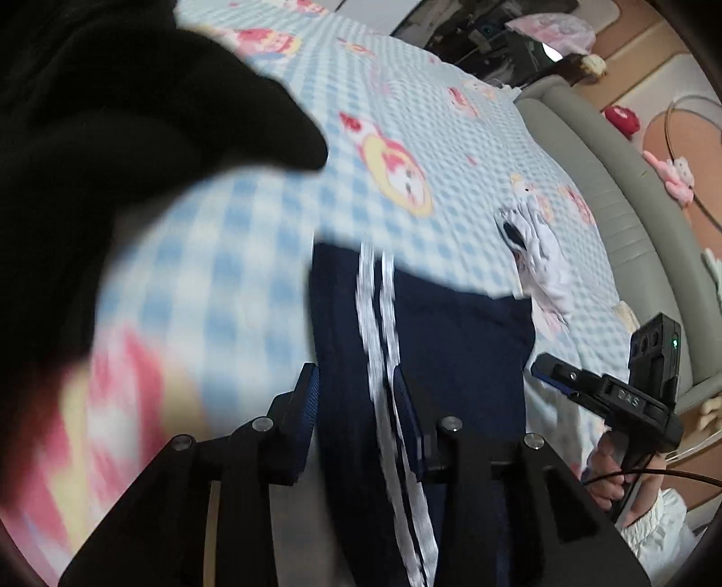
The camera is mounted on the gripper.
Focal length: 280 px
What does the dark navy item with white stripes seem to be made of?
It seems to be made of fabric.
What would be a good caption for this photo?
A gripper reaches toward a folded piece of dark clothing on a bed with a cartoon-print cover.
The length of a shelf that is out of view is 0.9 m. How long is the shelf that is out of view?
The shelf is 0.9 m long.
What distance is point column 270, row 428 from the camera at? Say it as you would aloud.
Seven centimetres
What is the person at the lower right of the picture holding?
It is a black hand-held gripper device with a cable attached.
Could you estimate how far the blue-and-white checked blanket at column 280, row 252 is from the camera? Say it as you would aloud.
Fourteen centimetres
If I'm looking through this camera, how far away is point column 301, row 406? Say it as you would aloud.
Nine centimetres
